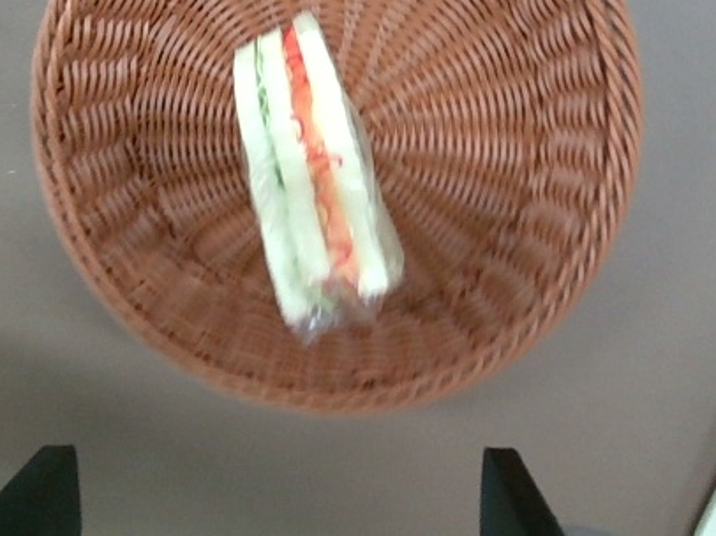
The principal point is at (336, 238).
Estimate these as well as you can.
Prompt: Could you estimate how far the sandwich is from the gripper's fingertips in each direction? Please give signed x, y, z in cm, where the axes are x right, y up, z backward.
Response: (0.4, 7.5, -12.6)

